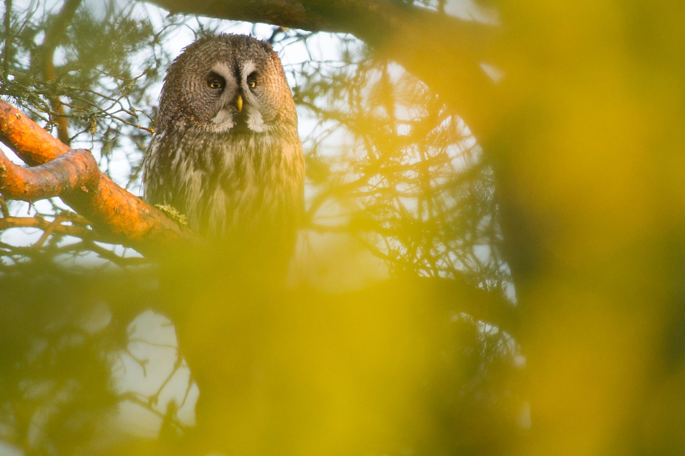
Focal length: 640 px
Measured from the camera, the owl at (229, 145) is 97.5 cm away.
Of the spot at pixel (669, 370) and the spot at pixel (201, 179), the camera is closer to the spot at pixel (669, 370).
The vector from the spot at pixel (583, 330) to the owl at (229, 145) has a length of 66.2 cm.
The range from the camera to the spot at pixel (583, 330) is 44.3 cm.
Relative to the camera, the spot at pixel (586, 255) sits at a depth of 44.8 cm.
The direct distance between the spot at pixel (201, 179) and the spot at pixel (586, 255) works out to 64.1 cm.
